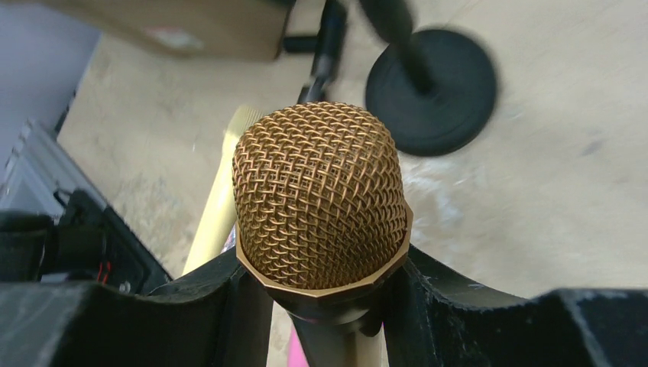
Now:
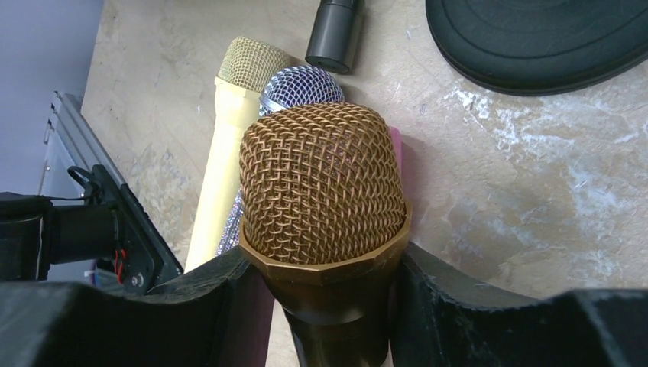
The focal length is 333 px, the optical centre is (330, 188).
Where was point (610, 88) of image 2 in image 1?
[455, 156]
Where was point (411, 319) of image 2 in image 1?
on the gripper
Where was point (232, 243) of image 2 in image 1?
[230, 245]
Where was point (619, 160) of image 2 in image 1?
[459, 193]
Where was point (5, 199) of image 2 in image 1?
[16, 215]
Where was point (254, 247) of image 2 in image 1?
on the gripper
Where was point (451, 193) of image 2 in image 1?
hidden
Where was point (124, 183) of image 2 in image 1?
[108, 205]
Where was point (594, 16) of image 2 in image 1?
[444, 122]
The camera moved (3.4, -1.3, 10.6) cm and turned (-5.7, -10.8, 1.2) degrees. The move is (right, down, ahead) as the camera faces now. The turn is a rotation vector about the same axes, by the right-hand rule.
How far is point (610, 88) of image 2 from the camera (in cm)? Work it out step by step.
Match in image 1: (455, 156)
Lens distortion: small
With the camera's turn undone = (455, 156) rotated by (5.7, 10.8, -1.2) degrees = (535, 114)
Disparity in x = 535 − 610 = -75 px
Pixels from centre = 535 − 330 = 205 px
Depth = (focal length × move right − pixels from centre × move ahead) / disparity = (333 × 3.4 − 205 × 10.6) / (-75) = (1132.2 − 2173) / (-75) = -1040.8 / (-75) = 13.9 cm
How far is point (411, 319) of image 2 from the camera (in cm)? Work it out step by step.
Match in image 1: it moves with the camera, so can't triangulate
Depth ≈ 8.8 cm
